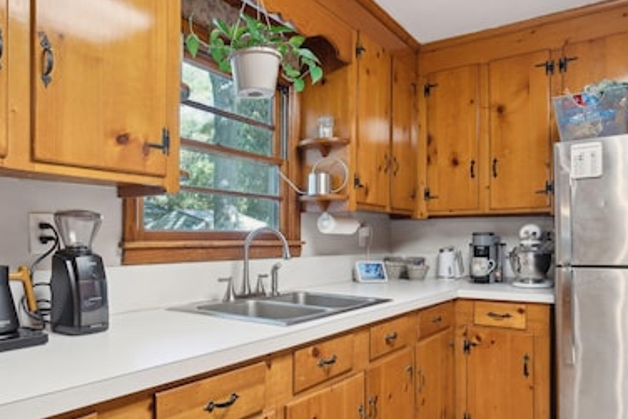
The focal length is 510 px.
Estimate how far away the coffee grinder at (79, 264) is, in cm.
135.0
